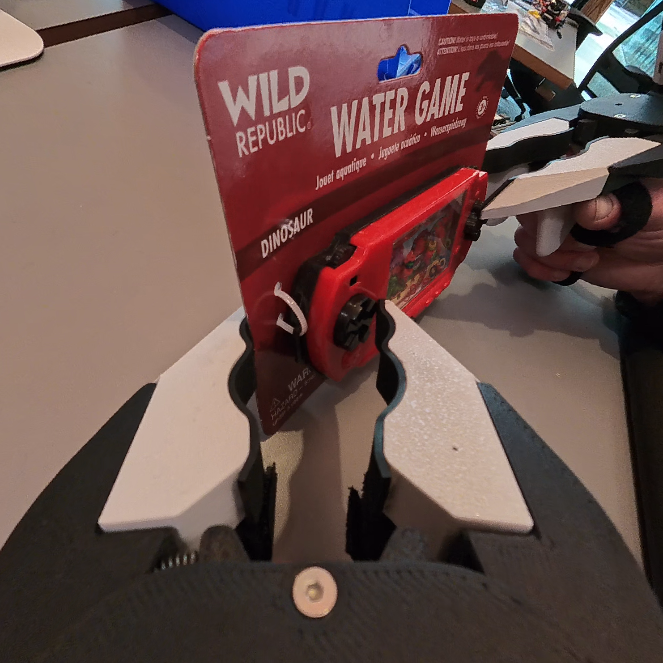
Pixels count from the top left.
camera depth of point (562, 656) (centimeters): 4.3
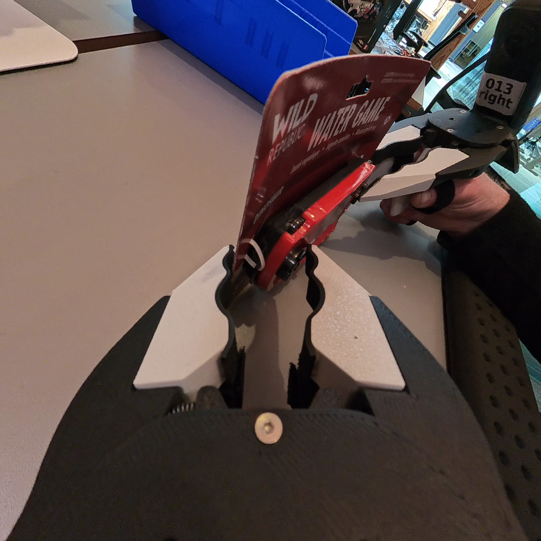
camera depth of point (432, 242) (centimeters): 34.6
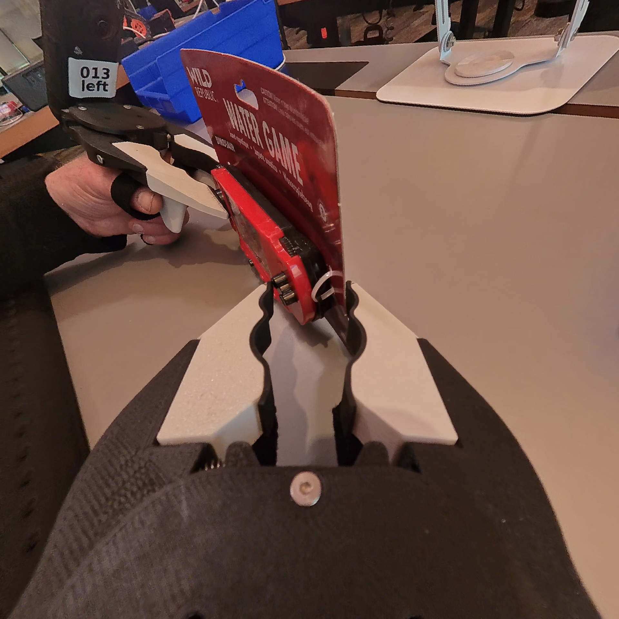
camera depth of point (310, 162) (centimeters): 10.2
